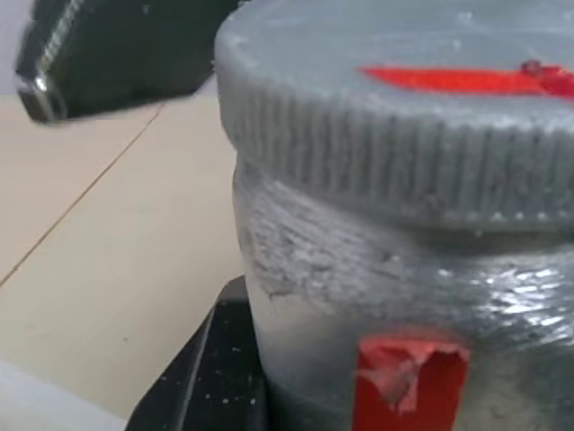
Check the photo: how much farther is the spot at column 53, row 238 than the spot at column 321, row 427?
The spot at column 53, row 238 is 14.3 in farther back.
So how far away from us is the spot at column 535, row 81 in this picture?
It's 2.0 in away.
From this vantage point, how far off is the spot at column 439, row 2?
About 2.7 in.
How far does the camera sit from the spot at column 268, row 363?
Approximately 2.6 in.
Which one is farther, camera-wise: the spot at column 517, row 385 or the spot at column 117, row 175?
The spot at column 117, row 175.
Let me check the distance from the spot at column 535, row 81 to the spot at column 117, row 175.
I get 18.8 in.
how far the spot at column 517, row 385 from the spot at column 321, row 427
roughly 0.8 in
